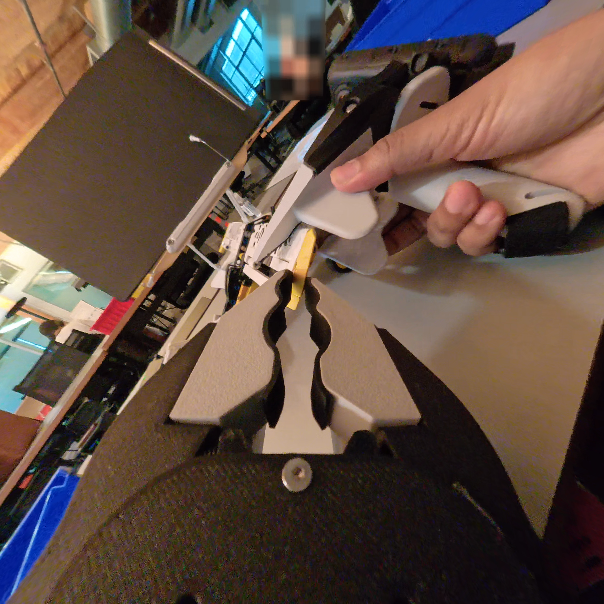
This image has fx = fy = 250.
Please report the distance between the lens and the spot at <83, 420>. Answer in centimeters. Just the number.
54.4
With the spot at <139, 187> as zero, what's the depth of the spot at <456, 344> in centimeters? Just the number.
-31.6
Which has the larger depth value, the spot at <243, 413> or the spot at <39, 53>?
spot at <39, 53>
